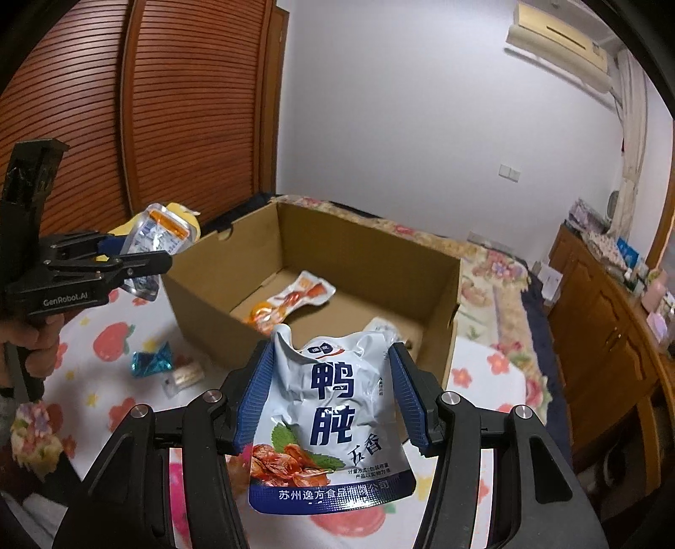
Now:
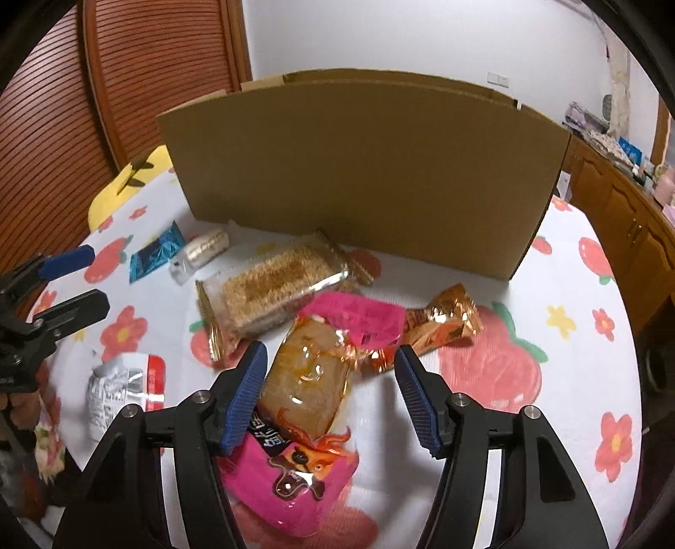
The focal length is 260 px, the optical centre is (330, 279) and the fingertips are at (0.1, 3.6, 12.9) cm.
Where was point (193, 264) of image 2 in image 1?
[178, 387]
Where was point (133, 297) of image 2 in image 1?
[134, 390]
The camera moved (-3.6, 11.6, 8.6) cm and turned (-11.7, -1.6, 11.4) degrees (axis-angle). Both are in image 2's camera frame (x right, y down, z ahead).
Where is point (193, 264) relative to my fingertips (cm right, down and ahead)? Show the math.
Match in image 1: (178, 387)
Lens distortion: too large to triangulate
Estimated depth ≈ 18.9 cm
Right of the camera ≈ -11.1 cm
Down from the camera ≈ -1.2 cm
From the fingertips = (right, down, depth) - fingertips = (-11.1, -1.2, 18.9) - (0.1, 3.6, 12.9) = (-11.2, -4.8, 6.0) cm
If I closed now, would that point be between the fingertips? no
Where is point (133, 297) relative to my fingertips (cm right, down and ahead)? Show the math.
Match in image 1: (134, 390)
Lens distortion: too large to triangulate
Estimated depth ≈ 17.9 cm
Right of the camera ≈ -17.1 cm
Down from the camera ≈ 1.6 cm
From the fingertips = (right, down, depth) - fingertips = (-17.1, 1.6, 17.9) - (0.1, 3.6, 12.9) = (-17.2, -2.0, 5.0) cm
If I closed now, would that point be between the fingertips? no
